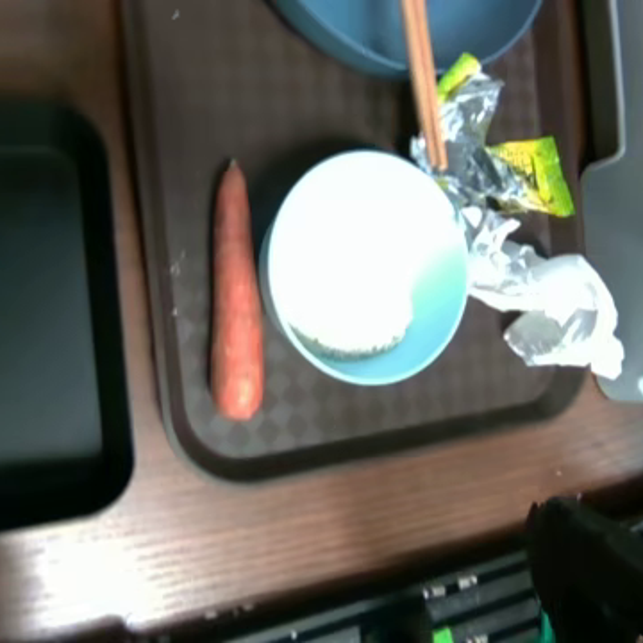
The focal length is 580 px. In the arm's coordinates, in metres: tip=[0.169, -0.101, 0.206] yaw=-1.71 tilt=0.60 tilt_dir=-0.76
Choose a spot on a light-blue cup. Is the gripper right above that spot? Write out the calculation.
Light-blue cup: at (365, 186)
Spot straight below the gripper: (93, 396)
Gap right in the picture ≈ 0.140 m
Gap up in the picture ≈ 0.116 m
Picture right, in the arm's axes = (cos(yaw), sin(yaw)) = (cos(-1.71), sin(-1.71)) = (-0.139, -0.990)
Picture up, in the arm's axes = (-sin(yaw), cos(yaw)) = (0.990, -0.139)
Move = gap right × picture right + gap up × picture up = 0.140 × (-0.139, -0.990) + 0.116 × (0.990, -0.139) = (0.095, -0.155) m
Target = tip + move = (0.169, -0.101) + (0.095, -0.155) = (0.264, -0.256) m
Distance to move = √(0.095² + (-0.155)²) = 0.182 m
Lined up (within 0.02 m)? 0.182 ≥ 0.02, so no
